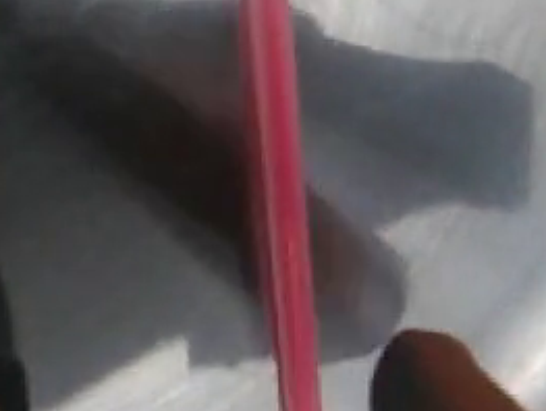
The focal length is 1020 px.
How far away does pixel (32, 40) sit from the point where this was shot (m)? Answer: About 0.109 metres
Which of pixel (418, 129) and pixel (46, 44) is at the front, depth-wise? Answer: Pixel (46, 44)
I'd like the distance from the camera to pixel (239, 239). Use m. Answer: About 0.128 metres
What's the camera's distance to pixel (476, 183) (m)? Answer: About 0.136 metres
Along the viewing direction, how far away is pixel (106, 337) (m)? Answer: About 0.128 metres
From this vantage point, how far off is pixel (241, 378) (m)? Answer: About 0.137 metres
